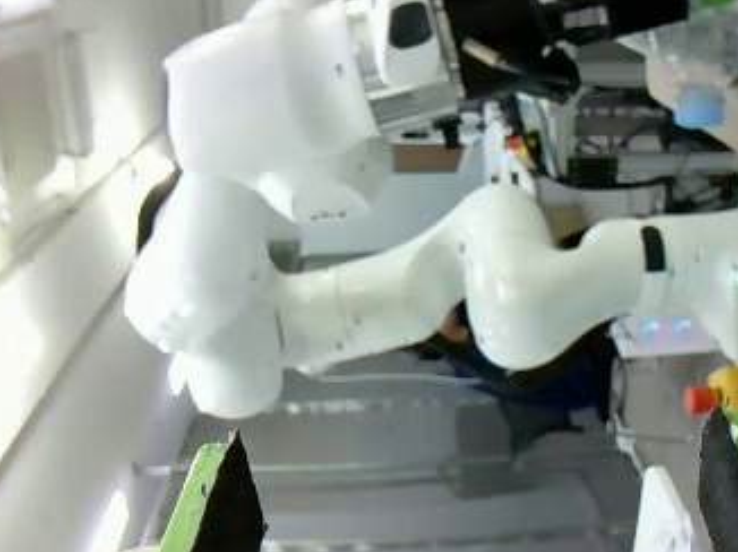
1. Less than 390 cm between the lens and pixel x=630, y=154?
yes
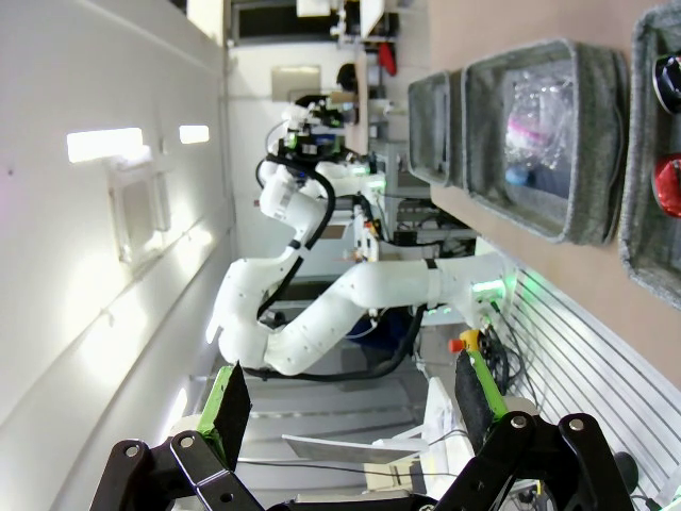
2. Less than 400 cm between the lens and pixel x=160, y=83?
yes
